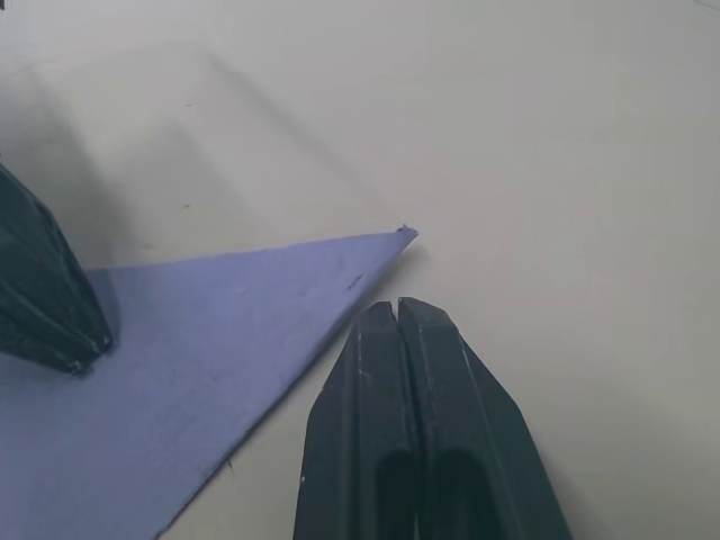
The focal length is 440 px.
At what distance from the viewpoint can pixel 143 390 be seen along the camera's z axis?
10.0 centimetres

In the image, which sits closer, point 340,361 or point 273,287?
point 340,361

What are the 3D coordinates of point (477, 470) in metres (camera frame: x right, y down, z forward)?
(0.015, 0.026, 0.056)

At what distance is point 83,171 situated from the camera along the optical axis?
15.2cm

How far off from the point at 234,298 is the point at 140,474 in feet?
0.140

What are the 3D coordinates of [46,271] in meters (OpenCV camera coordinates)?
(-0.068, 0.001, 0.094)

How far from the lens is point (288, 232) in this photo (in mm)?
122

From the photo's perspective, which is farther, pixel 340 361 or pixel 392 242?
pixel 392 242

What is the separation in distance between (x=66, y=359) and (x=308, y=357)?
56 millimetres

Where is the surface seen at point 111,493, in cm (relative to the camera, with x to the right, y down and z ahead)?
(-5.0, 4.6, 8.8)

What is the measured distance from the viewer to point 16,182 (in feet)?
0.322

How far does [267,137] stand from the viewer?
15.2cm

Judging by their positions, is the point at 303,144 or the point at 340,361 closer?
the point at 340,361

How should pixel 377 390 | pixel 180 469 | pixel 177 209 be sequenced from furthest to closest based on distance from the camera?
pixel 177 209, pixel 180 469, pixel 377 390

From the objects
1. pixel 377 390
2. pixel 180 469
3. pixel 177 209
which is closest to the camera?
pixel 377 390

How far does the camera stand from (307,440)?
6.3 centimetres

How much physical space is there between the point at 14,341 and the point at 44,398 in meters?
0.017

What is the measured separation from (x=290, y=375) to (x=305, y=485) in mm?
40

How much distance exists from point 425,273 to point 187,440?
2.59 inches

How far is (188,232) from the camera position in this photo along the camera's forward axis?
0.126 metres

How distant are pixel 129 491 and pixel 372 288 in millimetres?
67

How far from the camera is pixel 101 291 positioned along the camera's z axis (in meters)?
0.115

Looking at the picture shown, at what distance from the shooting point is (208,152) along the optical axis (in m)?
0.151
